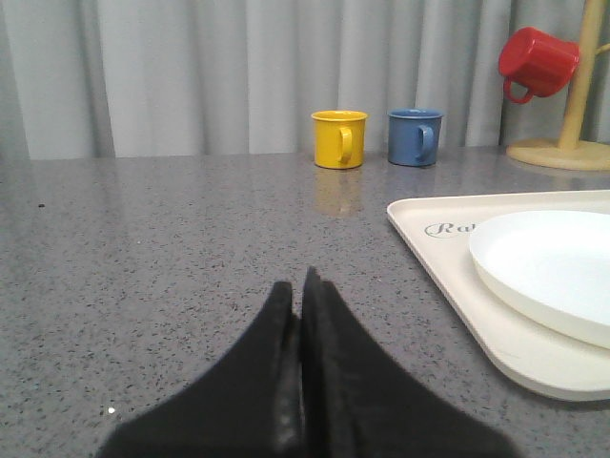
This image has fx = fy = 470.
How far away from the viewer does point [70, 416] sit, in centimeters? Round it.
Depth: 22 centimeters.
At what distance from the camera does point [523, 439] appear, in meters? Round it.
Approximately 0.20 meters.
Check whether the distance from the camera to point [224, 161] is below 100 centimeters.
Yes
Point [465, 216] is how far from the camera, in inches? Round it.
Point [465, 216] sits about 18 inches away.
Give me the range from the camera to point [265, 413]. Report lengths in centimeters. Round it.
Depth: 6 centimeters.
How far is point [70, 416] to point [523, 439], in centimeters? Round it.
Best guess: 20 centimeters.
